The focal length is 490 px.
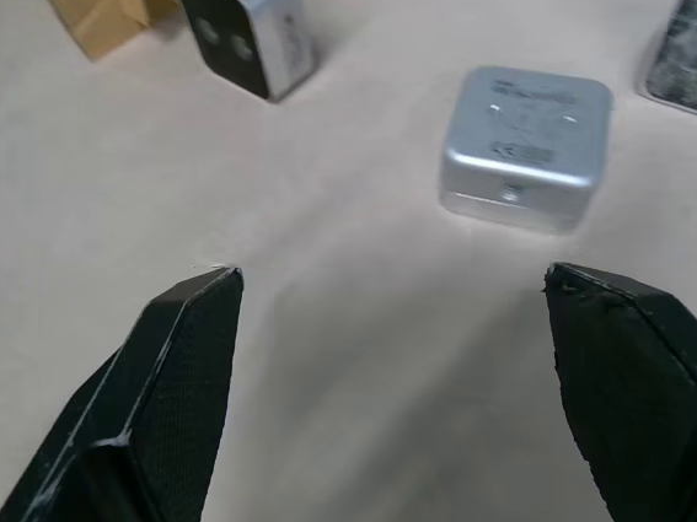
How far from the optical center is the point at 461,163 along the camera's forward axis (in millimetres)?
133

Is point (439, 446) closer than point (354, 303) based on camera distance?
Yes

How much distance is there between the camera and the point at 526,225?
0.464 ft

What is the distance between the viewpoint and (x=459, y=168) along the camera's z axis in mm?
135

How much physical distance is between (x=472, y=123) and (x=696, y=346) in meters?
0.089

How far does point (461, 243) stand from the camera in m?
0.141

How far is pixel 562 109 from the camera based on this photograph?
137 mm

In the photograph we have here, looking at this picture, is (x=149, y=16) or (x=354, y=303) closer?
(x=354, y=303)

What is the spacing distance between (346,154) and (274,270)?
0.161 feet

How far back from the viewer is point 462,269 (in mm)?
136

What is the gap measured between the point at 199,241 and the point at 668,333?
4.91 inches

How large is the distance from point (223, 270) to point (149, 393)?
1.52 inches

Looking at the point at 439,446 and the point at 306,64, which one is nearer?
the point at 439,446

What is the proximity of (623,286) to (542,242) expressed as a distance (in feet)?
0.204

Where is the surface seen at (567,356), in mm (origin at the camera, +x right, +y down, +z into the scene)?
(40, 17, 89)

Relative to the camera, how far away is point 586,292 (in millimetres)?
84

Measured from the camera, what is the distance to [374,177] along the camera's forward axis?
0.157 metres

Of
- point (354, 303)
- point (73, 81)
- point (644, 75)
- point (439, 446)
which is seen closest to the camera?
point (439, 446)

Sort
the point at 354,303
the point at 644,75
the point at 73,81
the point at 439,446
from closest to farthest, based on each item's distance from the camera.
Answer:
the point at 439,446 → the point at 354,303 → the point at 644,75 → the point at 73,81

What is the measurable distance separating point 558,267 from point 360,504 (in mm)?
66

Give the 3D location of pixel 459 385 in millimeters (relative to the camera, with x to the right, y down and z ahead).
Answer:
(27, 30, 118)

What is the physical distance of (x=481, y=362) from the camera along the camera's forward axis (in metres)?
0.120

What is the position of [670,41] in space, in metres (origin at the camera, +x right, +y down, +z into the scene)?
(0.101, -0.069, 0.150)
